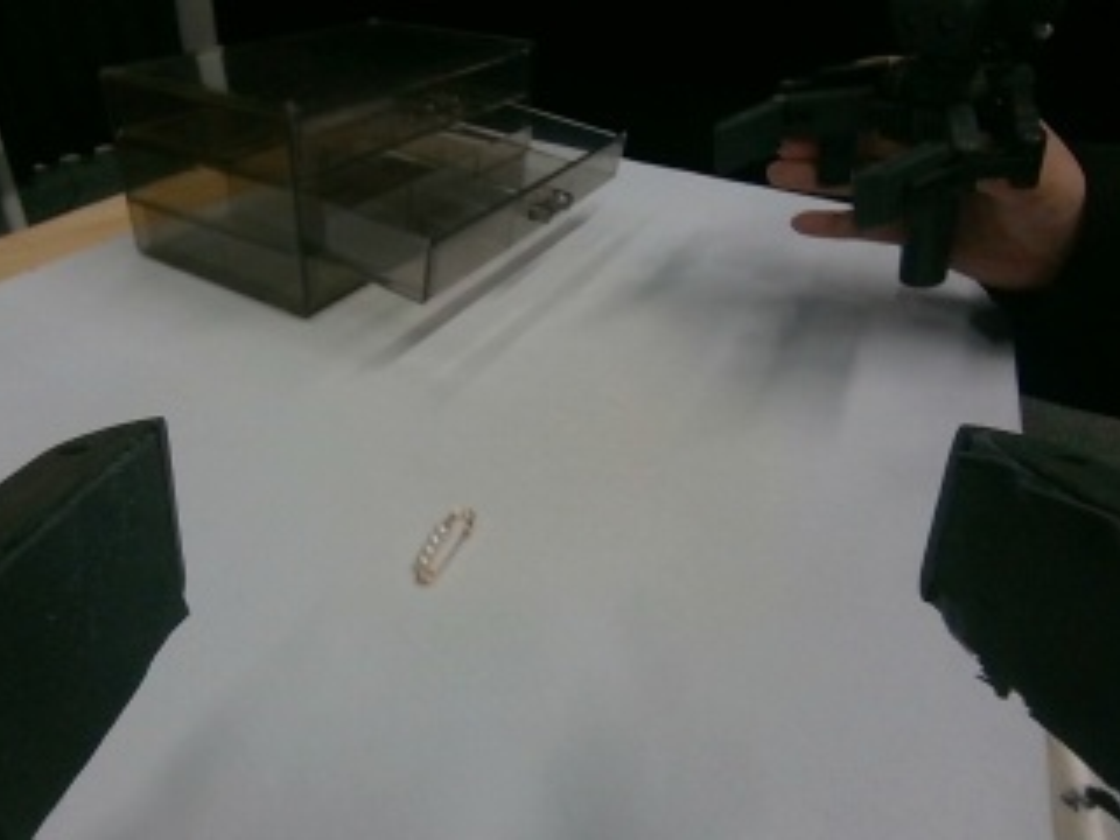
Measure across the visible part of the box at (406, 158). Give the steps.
Physical size ≈ 29.0 cm
Edges: (131, 207), (590, 126)
Size in the image = √((590 - 131)² + (207 - 126)²) = 466 px
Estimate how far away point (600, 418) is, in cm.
34.4
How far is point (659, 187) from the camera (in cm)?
59.4
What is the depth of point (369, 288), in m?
0.434
